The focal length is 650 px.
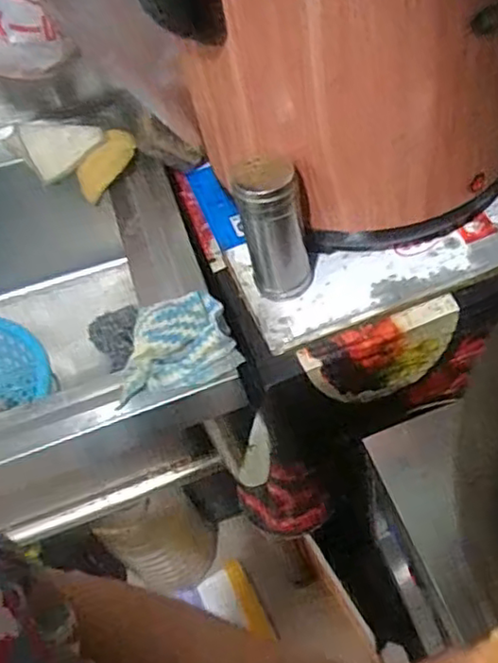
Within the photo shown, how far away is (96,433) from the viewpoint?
642 mm

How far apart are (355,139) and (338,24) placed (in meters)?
0.12

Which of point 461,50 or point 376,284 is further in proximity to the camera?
point 376,284

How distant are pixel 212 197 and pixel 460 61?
15.04 inches

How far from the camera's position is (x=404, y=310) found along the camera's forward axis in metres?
0.69

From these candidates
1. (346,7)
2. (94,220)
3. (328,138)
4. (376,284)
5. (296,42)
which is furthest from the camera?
(94,220)

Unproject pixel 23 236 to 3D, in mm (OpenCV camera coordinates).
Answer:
(-313, -136, 1001)

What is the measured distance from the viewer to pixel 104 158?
875 mm

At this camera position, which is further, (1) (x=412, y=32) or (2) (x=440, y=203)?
(2) (x=440, y=203)

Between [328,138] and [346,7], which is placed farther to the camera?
[328,138]

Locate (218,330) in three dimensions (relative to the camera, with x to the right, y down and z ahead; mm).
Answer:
(-26, -1, 654)

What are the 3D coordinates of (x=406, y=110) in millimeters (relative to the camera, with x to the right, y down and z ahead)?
(144, -200, 573)

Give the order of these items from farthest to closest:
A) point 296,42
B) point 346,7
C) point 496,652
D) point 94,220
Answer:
point 94,220 > point 296,42 > point 346,7 > point 496,652

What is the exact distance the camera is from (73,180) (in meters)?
0.92

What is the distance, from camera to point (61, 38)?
76.6cm

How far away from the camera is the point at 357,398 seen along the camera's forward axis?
29.84 inches

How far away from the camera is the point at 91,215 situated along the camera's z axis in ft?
3.22

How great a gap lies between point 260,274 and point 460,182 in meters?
0.23

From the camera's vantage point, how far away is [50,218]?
98.2 centimetres

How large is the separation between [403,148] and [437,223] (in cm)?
13.1

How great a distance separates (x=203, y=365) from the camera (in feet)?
2.11

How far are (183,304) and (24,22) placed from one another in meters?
0.35

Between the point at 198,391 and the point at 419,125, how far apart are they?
12.81 inches
